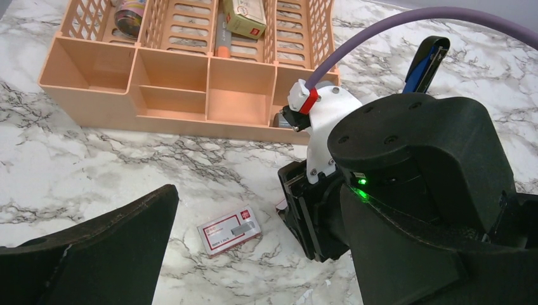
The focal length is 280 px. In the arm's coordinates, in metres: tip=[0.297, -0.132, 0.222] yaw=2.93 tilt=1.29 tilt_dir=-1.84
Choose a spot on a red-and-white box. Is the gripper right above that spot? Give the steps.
Red-and-white box: pixel (234, 228)
Going straight down, the gripper lands at: (229, 237)
Offset right in the image ≈ 0.006 m
Offset up in the image ≈ 0.010 m
Image right, in the arm's axes = (cos(yaw), sin(yaw)) = (cos(2.93), sin(2.93)) = (-0.978, 0.210)
Image up, in the arm's axes = (-sin(yaw), cos(yaw)) = (-0.210, -0.978)
Move = offset right · image right + offset up · image up = 0.006 · (-0.978, 0.210) + 0.010 · (-0.210, -0.978) = (-0.008, -0.009) m
Target = tip + move = (0.297, -0.132) + (-0.008, -0.009) = (0.289, -0.141) m
Length of the move = √((-0.008)² + (-0.009)²) = 0.012 m
Lined up (within 0.02 m)? 0.012 < 0.02, so yes
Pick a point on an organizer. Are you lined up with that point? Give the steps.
Organizer: pixel (117, 81)
Going straight down, the gripper lands at: (229, 237)
Offset right in the image ≈ -0.159 m
Offset up in the image ≈ 0.193 m
Image right, in the arm's axes = (cos(yaw), sin(yaw)) = (cos(2.93), sin(2.93)) = (-0.978, 0.210)
Image up, in the arm's axes = (-sin(yaw), cos(yaw)) = (-0.210, -0.978)
Move = offset right · image right + offset up · image up = -0.159 · (-0.978, 0.210) + 0.193 · (-0.210, -0.978) = (0.115, -0.222) m
Target = tip + move = (0.297, -0.132) + (0.115, -0.222) = (0.412, -0.354) m
Length of the move = √(0.115² + (-0.222)²) = 0.250 m
Lined up (within 0.02 m)? 0.250 ≥ 0.02, so no
